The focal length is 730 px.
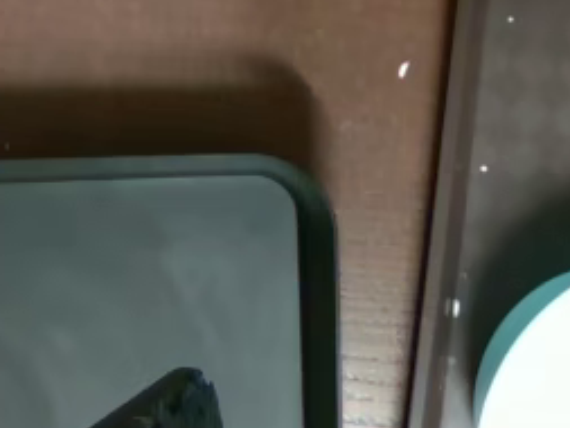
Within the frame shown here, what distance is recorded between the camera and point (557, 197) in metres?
0.264

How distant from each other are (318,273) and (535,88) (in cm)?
10.4

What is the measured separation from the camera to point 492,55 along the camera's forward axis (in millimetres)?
256

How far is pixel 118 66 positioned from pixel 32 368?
0.103 m

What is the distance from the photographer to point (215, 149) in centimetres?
26.1

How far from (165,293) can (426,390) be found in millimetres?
100

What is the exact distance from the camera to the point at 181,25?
25.6 cm

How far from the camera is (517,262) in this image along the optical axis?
26.7 cm

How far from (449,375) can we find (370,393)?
30 millimetres

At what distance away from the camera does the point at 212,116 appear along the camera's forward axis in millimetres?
260

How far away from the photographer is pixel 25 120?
25.9 centimetres

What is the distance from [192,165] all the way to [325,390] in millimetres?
91

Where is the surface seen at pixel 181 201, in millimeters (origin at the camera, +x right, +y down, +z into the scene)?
(-33, -5, 262)

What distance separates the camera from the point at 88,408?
270 millimetres

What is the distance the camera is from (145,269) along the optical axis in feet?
0.866

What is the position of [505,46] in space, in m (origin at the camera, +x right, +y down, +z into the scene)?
(0.081, -0.061, 0.256)

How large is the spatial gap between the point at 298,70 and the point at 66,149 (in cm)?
8.0

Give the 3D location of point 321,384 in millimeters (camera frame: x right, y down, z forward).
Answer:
(14, 60, 267)
